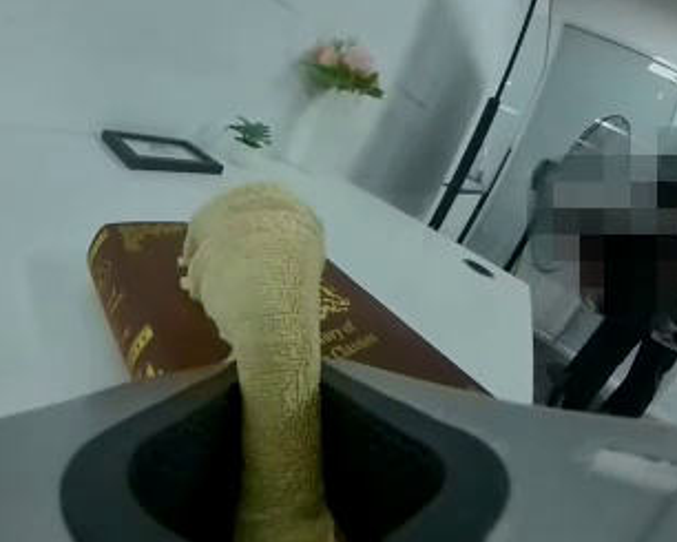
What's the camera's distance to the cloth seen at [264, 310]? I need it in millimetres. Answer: 98 mm
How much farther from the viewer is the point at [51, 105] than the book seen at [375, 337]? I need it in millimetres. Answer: 88 mm
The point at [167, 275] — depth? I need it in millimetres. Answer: 165 mm
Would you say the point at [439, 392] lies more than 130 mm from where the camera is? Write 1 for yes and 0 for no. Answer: 0
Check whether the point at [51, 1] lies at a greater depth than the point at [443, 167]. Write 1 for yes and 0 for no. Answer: 0
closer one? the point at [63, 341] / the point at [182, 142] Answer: the point at [63, 341]
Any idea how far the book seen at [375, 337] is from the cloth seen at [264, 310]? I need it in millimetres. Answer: 125 mm
